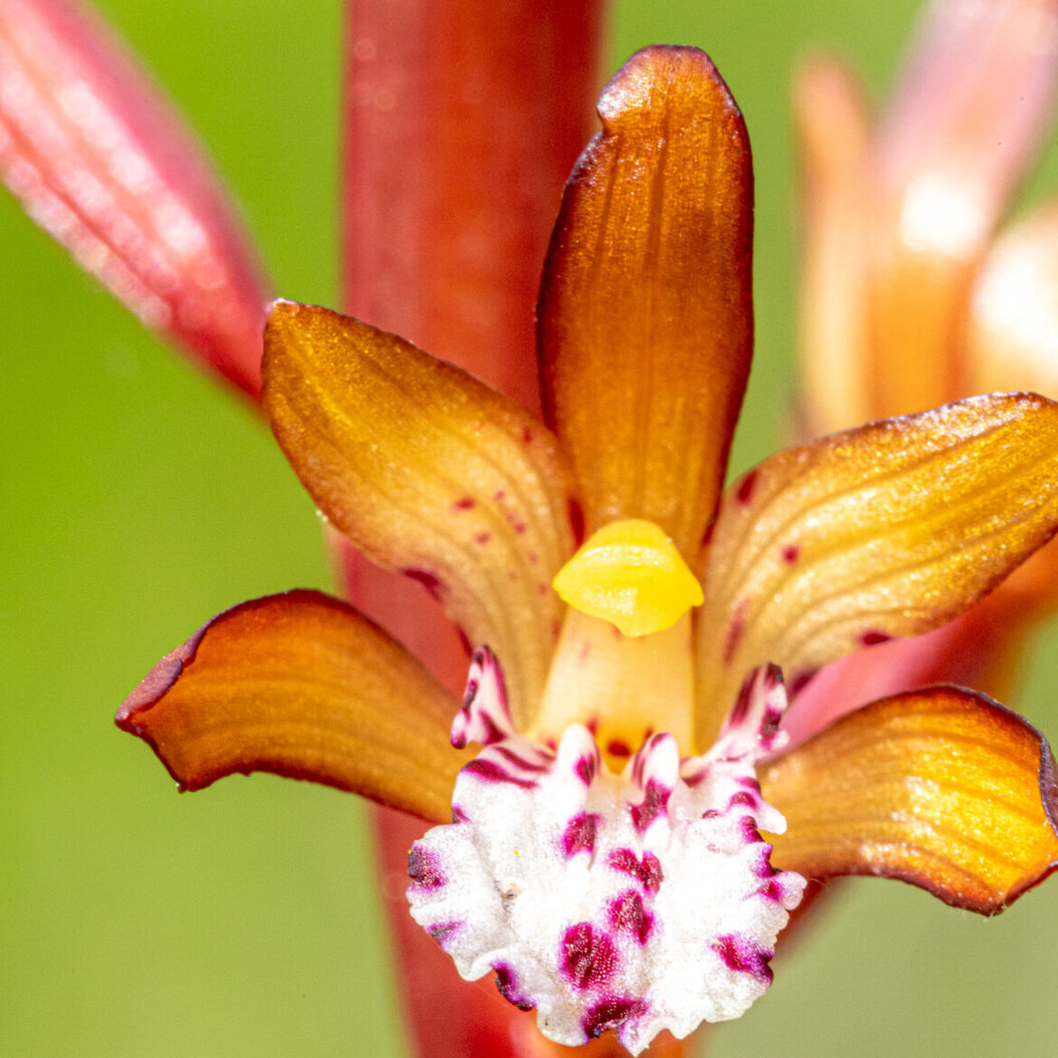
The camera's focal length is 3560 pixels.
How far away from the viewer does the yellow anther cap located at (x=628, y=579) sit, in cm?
The camera is 4.7 cm from the yellow anther cap located at (x=628, y=579).

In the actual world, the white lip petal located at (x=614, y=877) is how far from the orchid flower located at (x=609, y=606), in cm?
Estimated: 0.4 cm.

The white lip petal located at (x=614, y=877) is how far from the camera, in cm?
It's roughly 4.6 cm from the lens.

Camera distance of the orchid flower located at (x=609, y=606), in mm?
I'd say 47 mm.

